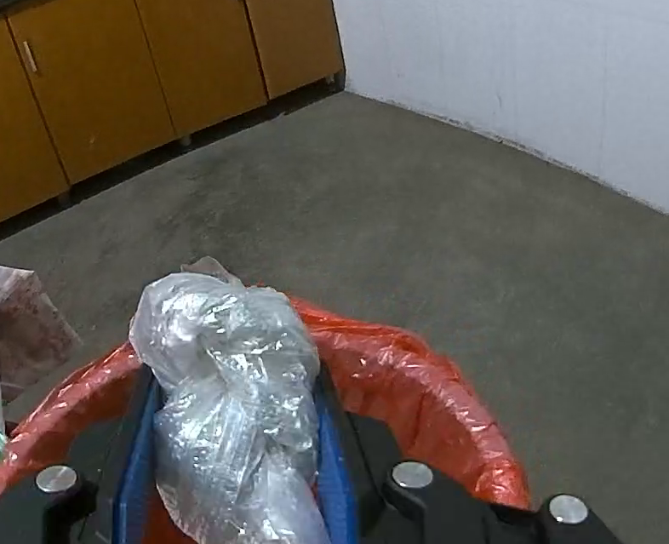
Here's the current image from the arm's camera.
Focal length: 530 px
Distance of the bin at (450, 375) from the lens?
About 27.9 cm from the camera.
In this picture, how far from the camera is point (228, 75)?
177.5 cm, roughly.
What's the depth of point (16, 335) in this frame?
About 56.4 cm.
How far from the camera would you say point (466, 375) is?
I'd estimate 89.8 cm.
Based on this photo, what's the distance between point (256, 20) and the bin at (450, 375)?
Somewhere around 177.0 cm.
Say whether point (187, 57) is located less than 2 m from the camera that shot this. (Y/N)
Y
